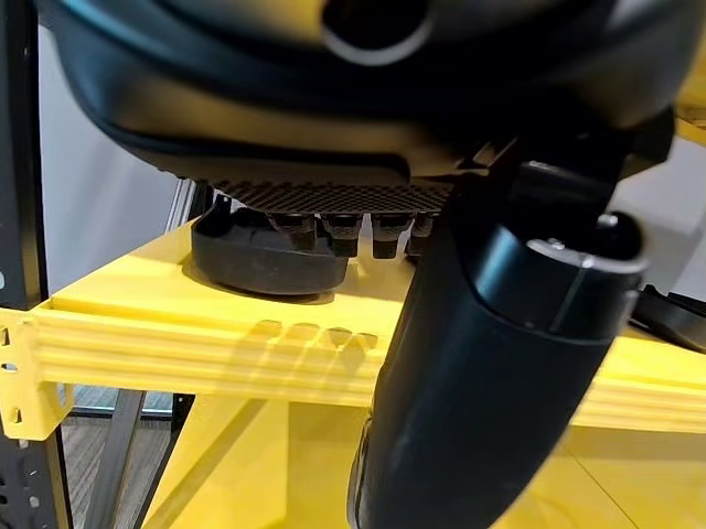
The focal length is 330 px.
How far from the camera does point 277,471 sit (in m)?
0.48

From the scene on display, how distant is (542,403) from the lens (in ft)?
0.20

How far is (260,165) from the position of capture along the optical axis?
0.213ft

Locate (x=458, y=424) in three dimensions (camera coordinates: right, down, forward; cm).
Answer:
(1.8, 3.0, 6.8)

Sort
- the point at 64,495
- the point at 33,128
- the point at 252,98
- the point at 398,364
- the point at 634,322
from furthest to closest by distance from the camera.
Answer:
1. the point at 634,322
2. the point at 64,495
3. the point at 33,128
4. the point at 398,364
5. the point at 252,98

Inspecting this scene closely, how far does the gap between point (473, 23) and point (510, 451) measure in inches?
2.91

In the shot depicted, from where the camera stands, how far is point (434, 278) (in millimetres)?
69

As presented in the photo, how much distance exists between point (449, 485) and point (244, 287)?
9.10 inches

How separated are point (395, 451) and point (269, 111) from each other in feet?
0.24

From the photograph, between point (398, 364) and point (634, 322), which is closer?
point (398, 364)

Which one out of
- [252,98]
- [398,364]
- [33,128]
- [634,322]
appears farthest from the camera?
[634,322]

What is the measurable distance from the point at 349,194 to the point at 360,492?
0.08m

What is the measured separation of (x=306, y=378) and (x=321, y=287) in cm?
7.6

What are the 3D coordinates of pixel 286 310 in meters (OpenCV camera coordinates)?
(-0.065, 0.026, 0.266)

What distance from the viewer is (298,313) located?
265 mm

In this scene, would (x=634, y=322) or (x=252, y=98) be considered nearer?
(x=252, y=98)

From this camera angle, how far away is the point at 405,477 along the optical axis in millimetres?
76

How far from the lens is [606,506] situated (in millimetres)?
535

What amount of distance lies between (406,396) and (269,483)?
1.607 ft

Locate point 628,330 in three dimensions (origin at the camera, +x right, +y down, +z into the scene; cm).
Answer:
(34.0, 6.7, 43.2)

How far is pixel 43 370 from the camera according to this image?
208 mm

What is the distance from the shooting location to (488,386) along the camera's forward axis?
6.3 cm

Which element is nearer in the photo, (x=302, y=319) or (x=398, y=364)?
(x=398, y=364)
